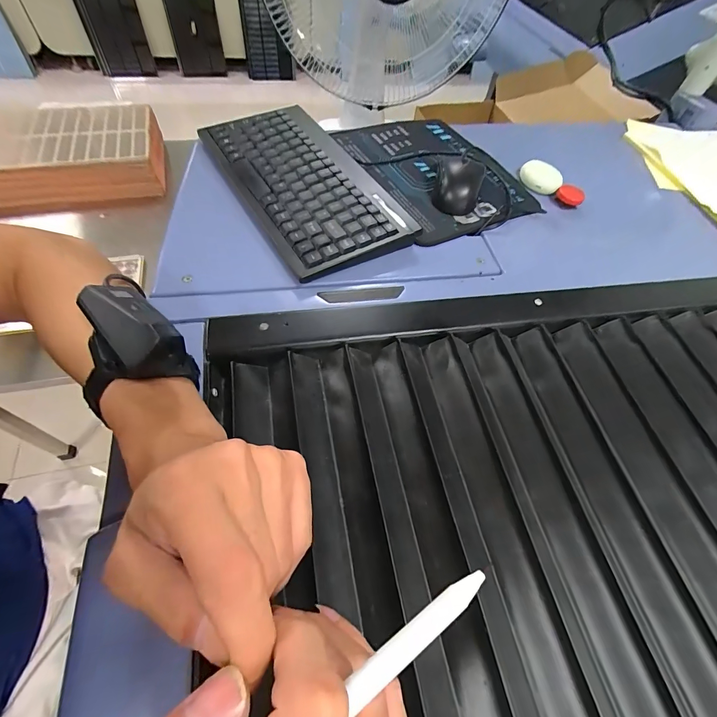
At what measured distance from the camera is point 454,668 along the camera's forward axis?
21.1cm

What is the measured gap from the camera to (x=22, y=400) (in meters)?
1.034

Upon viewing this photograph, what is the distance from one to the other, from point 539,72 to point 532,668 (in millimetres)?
1470

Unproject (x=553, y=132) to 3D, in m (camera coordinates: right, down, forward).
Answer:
(0.323, -0.373, 0.584)

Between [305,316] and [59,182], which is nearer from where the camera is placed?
[305,316]

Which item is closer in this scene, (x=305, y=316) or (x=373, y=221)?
(x=305, y=316)

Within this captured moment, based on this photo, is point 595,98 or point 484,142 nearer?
point 484,142

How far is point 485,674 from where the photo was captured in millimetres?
213

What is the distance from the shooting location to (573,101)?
1163 millimetres

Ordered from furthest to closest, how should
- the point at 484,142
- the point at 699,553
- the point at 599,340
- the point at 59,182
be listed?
the point at 59,182
the point at 484,142
the point at 599,340
the point at 699,553

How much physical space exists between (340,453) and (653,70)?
57.82 inches

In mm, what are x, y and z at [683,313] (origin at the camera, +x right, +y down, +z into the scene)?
(354, -49, 385)

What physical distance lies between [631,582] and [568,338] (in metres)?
0.208

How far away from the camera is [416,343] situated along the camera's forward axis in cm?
33.9

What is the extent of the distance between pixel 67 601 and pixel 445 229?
0.571 metres

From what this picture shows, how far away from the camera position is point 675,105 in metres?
0.652

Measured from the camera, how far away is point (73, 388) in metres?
1.074

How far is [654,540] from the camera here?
269 millimetres

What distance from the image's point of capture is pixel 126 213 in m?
0.812

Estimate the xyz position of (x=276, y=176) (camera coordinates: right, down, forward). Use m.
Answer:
(-0.095, -0.211, 0.408)

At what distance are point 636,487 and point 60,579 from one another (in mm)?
566

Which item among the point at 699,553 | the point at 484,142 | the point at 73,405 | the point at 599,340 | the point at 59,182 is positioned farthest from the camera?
the point at 73,405

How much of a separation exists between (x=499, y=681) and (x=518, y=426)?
0.575 feet
